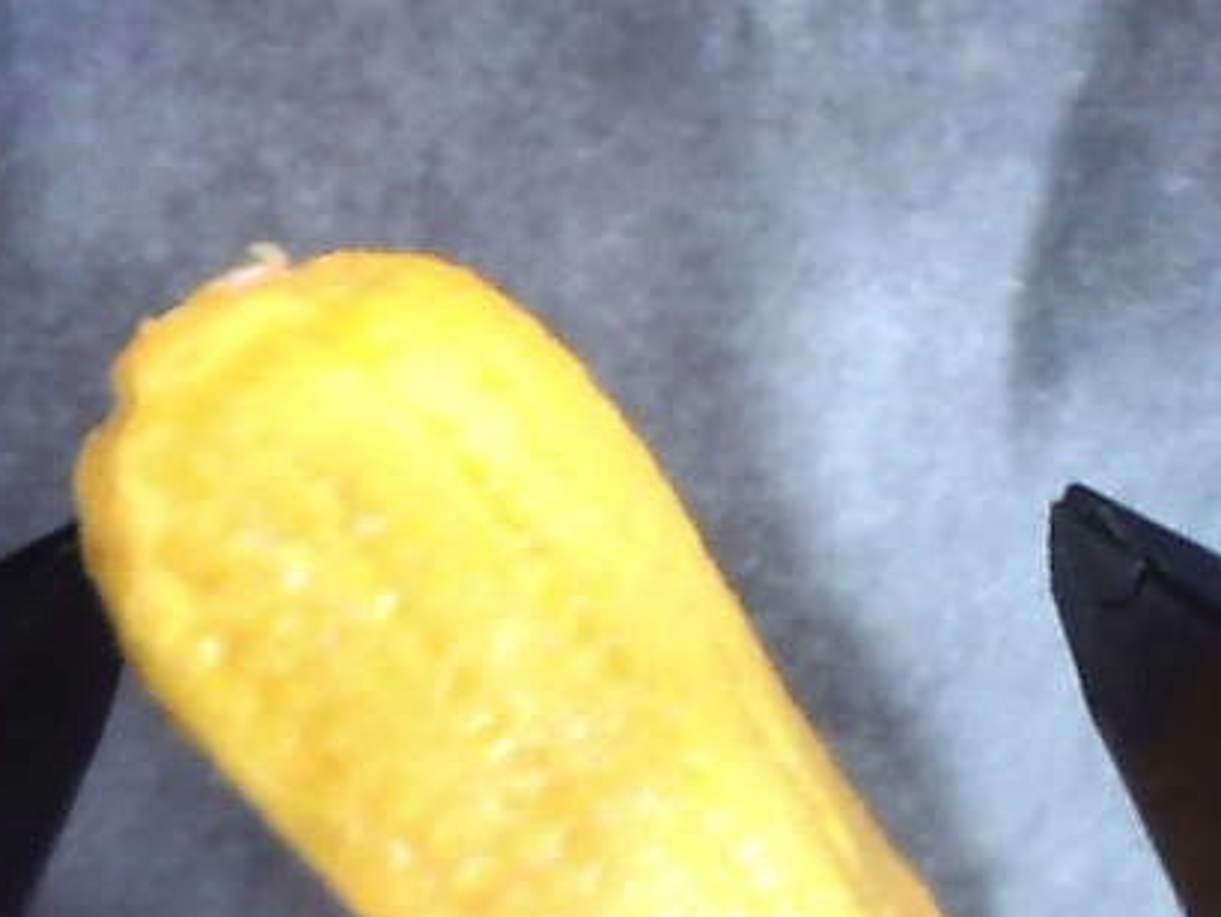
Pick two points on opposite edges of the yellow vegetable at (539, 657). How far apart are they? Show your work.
Real span ≈ 4.3 cm
Endpoints: (273, 827), (708, 551)
Apparent span = sqrt((708 - 273)^2 + (827 - 551)^2) = 515 px
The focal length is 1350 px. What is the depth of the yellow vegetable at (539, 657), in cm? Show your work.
Distance from the camera = focal length * real span / apparent span = 1350 * 4.3 / 515 = 11.3 cm
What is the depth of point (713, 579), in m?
0.123
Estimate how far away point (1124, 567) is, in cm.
10.6
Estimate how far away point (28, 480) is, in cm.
13.6
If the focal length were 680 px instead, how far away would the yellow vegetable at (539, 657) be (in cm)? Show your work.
Distance from the camera = focal length * real span / apparent span = 680 * 4.3 / 515 = 5.7 cm
